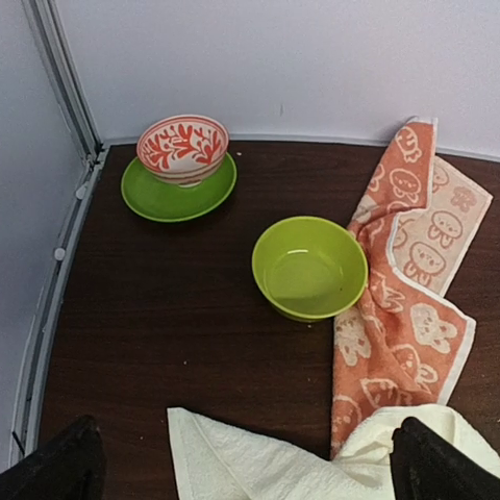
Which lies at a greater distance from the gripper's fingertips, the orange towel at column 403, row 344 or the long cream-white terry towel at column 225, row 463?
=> the orange towel
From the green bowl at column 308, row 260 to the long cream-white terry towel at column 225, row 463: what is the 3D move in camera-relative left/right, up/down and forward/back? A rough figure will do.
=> 9 cm left / 17 cm down / 11 cm back
